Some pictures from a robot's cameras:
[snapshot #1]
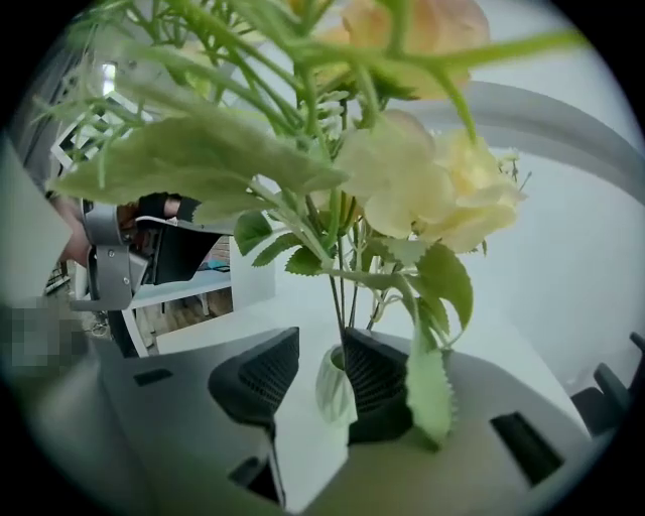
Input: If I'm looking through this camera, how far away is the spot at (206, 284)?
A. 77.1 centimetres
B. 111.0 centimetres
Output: A.
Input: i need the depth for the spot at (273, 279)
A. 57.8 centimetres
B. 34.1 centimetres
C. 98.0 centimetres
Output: A.
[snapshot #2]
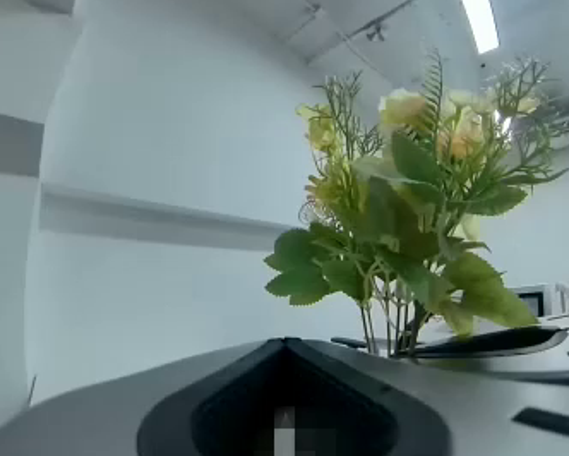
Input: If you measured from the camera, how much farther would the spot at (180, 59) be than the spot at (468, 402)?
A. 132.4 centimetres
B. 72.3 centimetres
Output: B.
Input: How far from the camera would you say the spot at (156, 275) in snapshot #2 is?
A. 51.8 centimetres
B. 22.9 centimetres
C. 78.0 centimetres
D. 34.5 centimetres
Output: C.
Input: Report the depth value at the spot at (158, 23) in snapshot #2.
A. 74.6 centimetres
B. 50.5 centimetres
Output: A.
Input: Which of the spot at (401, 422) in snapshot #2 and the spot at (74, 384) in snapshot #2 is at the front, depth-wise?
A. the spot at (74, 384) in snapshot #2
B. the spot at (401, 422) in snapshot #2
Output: B.
